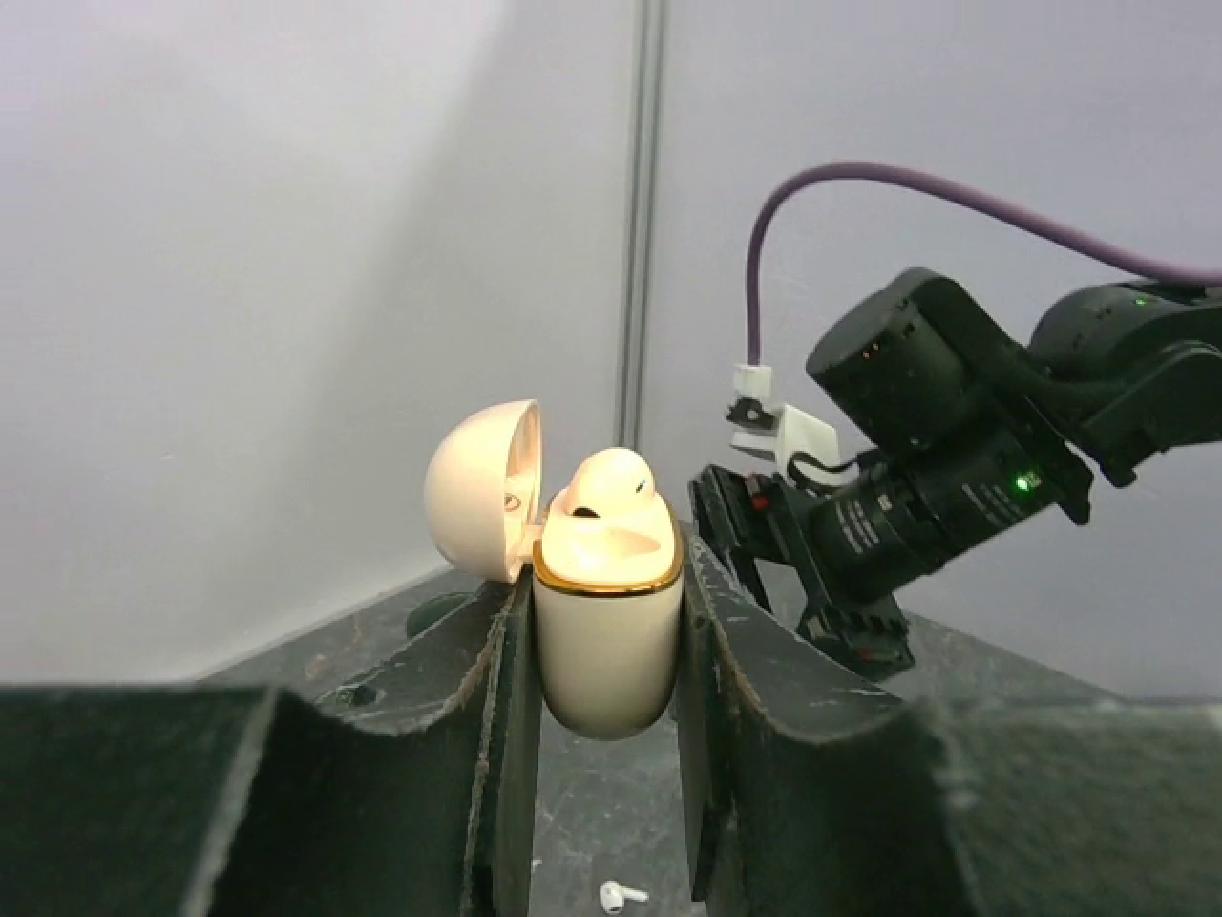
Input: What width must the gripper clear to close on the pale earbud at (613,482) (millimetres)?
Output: 14
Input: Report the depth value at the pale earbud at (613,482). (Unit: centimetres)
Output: 12.8
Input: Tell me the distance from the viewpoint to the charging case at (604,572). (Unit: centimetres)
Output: 10.6
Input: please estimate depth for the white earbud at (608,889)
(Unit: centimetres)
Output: 47.9
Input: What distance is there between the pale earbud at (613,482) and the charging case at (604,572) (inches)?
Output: 1.0
